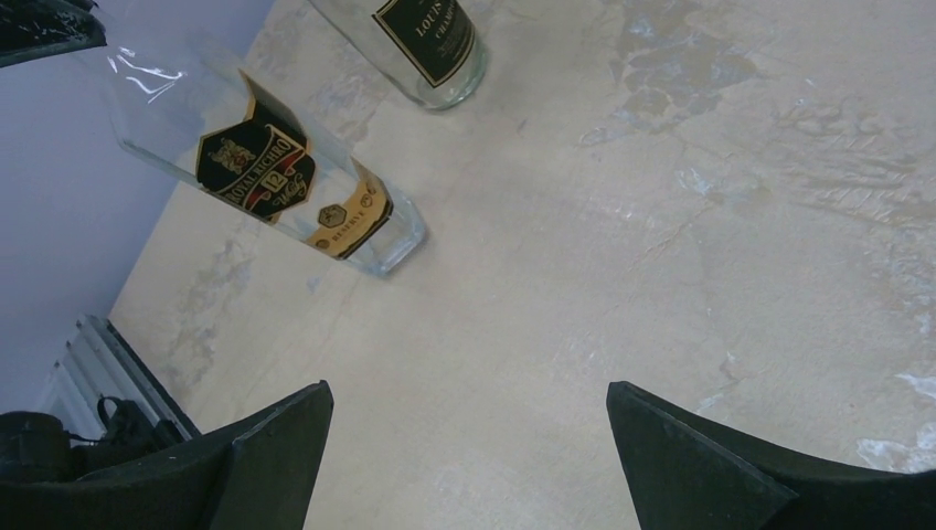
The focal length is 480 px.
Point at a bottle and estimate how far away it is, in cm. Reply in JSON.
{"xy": [200, 118], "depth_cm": 24.4}
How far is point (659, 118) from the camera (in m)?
0.32
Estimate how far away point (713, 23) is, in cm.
31.9
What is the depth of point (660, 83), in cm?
32.6
